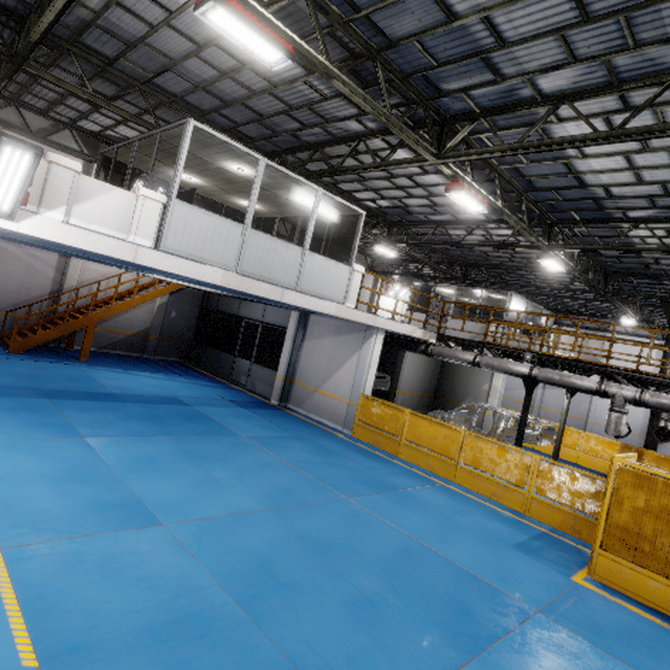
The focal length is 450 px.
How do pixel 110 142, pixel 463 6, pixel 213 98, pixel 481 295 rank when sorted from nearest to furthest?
1. pixel 463 6
2. pixel 213 98
3. pixel 110 142
4. pixel 481 295

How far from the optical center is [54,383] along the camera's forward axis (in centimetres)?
1338

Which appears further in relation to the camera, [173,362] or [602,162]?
[173,362]

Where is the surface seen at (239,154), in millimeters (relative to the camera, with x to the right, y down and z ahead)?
(-2391, -4540, 11176)

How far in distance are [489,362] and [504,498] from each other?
5.17m

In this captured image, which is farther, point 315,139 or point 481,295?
point 481,295

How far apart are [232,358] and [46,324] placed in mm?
7527

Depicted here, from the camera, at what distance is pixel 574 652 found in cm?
606

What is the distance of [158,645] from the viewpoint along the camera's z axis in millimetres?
4550

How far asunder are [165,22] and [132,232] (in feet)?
15.6

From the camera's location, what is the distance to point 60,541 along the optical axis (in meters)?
5.85

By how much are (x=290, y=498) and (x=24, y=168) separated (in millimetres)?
7395

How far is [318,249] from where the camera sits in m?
28.8

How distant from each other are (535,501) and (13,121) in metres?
22.1

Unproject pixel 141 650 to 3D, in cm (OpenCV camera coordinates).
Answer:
(-183, 297, 443)

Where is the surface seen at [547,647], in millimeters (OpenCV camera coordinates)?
(2736, 4016, 6011)

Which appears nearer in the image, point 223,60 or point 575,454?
point 223,60

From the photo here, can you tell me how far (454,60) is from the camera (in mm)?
8790

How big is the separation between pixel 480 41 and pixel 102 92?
12.3 metres

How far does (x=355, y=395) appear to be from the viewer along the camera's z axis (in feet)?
51.8

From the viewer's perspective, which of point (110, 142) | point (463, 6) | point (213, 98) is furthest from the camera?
point (110, 142)

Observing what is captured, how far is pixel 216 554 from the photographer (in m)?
6.39

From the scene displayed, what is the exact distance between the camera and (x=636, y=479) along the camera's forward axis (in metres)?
8.43
